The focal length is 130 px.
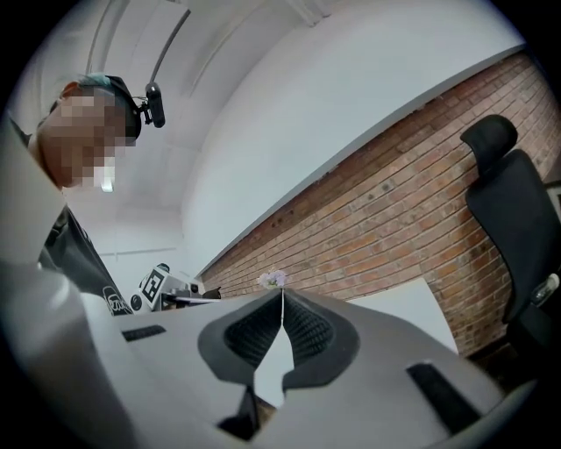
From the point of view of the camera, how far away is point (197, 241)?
5.944 feet

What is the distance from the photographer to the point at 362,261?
0.60m

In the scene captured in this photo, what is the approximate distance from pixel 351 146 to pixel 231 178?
96.9 cm

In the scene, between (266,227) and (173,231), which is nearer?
(266,227)

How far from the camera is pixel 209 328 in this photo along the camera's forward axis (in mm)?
44

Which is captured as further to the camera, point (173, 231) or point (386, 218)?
point (173, 231)

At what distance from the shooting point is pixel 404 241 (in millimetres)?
474

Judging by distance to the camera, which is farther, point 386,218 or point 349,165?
point 349,165

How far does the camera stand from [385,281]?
0.52 metres

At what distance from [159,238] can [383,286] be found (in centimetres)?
348.3

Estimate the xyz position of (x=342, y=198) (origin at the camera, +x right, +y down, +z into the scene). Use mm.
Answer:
(325, -135, 670)

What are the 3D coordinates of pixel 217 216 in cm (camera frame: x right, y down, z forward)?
(-66.8, -7.8, 130.5)

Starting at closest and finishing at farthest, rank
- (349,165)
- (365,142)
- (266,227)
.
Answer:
(365,142), (349,165), (266,227)

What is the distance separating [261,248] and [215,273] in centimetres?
120.3

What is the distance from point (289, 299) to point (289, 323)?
0.02 metres

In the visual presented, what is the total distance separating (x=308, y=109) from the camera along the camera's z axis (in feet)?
2.02

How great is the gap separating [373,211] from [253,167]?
820 mm

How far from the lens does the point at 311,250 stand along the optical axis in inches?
31.31

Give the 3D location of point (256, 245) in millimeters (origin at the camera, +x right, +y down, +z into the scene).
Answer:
(-221, 195, 1134)

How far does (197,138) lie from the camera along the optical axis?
160.6 centimetres

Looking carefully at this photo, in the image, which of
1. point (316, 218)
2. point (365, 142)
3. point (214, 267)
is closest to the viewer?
point (365, 142)

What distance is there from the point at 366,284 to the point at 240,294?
4.190 ft

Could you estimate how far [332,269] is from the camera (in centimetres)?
70.6
